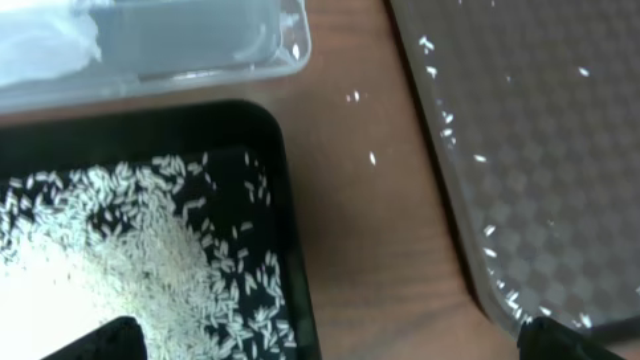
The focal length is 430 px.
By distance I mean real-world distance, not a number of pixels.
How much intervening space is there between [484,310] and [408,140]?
111 mm

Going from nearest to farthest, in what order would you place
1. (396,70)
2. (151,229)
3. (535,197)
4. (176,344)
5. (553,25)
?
(176,344), (151,229), (535,197), (396,70), (553,25)

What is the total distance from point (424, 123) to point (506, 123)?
0.056 metres

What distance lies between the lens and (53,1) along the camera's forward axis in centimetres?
24.9

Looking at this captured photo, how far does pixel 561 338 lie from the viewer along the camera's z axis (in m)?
0.081

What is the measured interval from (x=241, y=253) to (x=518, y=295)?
0.158 m

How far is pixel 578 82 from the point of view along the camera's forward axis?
0.969 ft

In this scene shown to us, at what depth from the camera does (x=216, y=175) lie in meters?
0.255

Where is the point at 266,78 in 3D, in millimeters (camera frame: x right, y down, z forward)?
(-34, -66, 282)

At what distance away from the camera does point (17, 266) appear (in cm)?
22.7

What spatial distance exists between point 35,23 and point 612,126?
366 mm

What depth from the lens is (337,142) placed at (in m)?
0.270

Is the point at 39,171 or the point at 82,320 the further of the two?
the point at 39,171

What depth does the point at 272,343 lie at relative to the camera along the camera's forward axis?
224 millimetres

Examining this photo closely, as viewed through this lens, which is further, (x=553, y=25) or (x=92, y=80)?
(x=553, y=25)

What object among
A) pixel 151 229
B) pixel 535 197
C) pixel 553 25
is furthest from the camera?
pixel 553 25

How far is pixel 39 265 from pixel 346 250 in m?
0.164

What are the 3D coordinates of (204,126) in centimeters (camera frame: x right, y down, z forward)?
(-6.4, -3.0, 24.0)

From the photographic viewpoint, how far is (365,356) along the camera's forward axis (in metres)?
0.226

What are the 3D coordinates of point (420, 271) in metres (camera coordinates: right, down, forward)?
(0.058, 0.053, 0.244)

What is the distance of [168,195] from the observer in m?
0.248

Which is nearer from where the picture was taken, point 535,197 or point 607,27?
point 535,197

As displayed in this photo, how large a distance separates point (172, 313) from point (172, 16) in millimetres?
166
